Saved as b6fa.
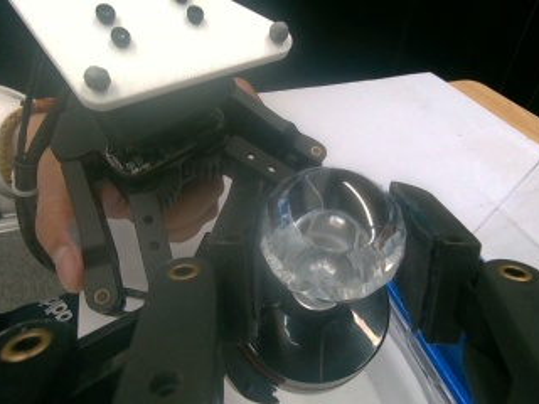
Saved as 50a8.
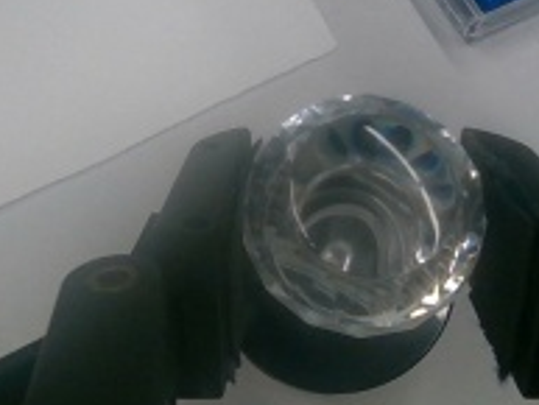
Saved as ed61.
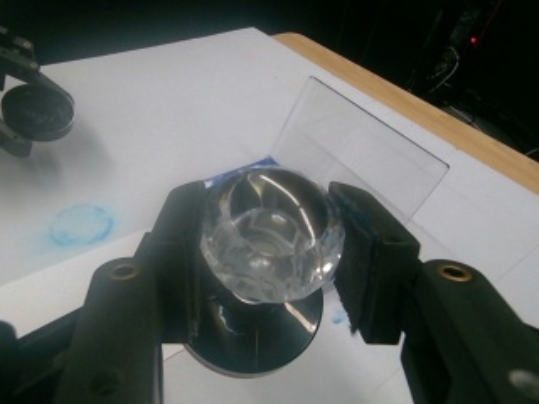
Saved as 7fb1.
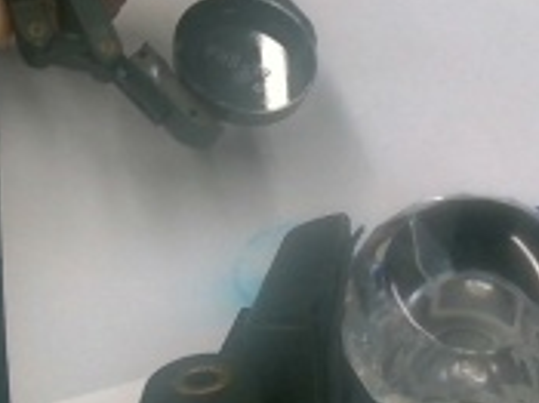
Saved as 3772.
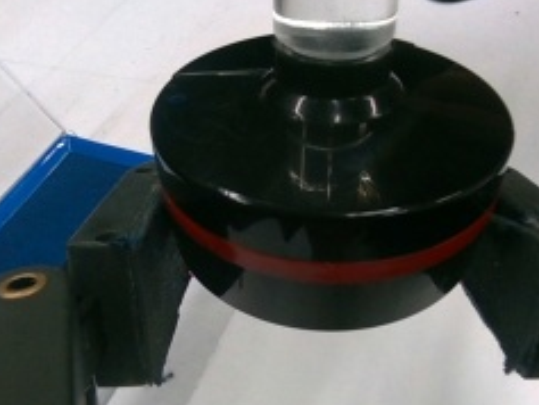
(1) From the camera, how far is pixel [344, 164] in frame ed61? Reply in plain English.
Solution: The distance between the lens and pixel [344, 164] in frame ed61 is 0.304 metres.
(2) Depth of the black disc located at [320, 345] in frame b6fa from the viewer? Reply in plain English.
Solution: The black disc located at [320, 345] in frame b6fa has a depth from the camera of 0.098 metres.
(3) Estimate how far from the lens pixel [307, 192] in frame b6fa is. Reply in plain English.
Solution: The camera is separated from pixel [307, 192] in frame b6fa by 0.088 metres.
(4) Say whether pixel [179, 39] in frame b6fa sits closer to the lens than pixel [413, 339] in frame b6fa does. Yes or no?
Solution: yes
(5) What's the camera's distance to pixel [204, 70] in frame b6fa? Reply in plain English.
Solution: From the lens, pixel [204, 70] in frame b6fa is about 0.100 metres away.
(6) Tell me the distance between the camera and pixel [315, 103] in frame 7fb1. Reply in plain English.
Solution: Along the camera's viewing axis, pixel [315, 103] in frame 7fb1 is 0.335 metres out.
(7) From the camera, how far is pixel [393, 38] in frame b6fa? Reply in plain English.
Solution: From the lens, pixel [393, 38] in frame b6fa is about 1.215 metres away.
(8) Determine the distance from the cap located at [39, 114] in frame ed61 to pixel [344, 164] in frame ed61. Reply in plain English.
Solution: The real-world distance between the cap located at [39, 114] in frame ed61 and pixel [344, 164] in frame ed61 is approximately 0.255 metres.
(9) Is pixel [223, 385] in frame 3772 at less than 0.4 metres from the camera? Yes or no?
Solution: yes
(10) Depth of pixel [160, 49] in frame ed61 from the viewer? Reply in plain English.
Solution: The photo places pixel [160, 49] in frame ed61 at a depth of 0.530 metres.
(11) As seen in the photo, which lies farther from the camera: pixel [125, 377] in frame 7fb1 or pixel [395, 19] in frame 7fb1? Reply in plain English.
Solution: Of pixel [125, 377] in frame 7fb1 and pixel [395, 19] in frame 7fb1, the one sitting further away is pixel [395, 19] in frame 7fb1.
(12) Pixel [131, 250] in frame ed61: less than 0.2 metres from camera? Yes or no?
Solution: no
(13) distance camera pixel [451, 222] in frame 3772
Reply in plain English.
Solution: Relative to the camera, pixel [451, 222] in frame 3772 sits at a depth of 0.071 metres.
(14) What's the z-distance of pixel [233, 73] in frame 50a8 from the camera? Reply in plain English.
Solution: Pixel [233, 73] in frame 50a8 sits 0.164 metres from the camera.
